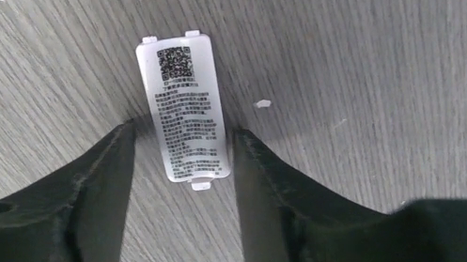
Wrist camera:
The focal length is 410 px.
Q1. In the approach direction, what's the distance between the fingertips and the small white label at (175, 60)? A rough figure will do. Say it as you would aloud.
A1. one centimetre

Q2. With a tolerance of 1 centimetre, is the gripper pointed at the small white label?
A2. no

